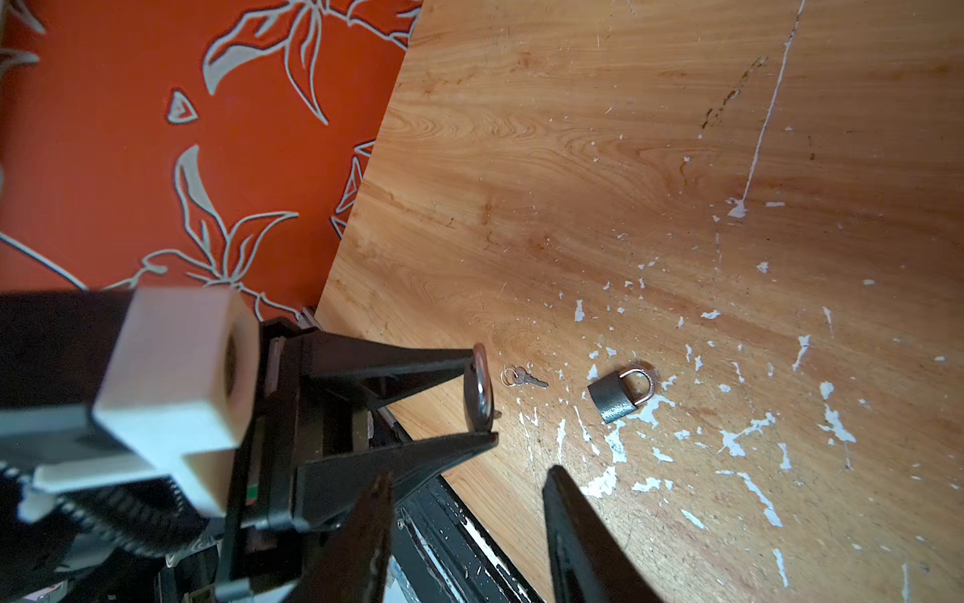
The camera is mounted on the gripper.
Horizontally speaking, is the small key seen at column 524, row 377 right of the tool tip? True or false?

True

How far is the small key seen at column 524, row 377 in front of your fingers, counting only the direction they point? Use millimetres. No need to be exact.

209 mm

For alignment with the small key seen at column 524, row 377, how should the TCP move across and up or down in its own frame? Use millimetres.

Right by 58 mm, down by 141 mm

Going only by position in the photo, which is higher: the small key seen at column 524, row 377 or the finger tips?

The small key seen at column 524, row 377

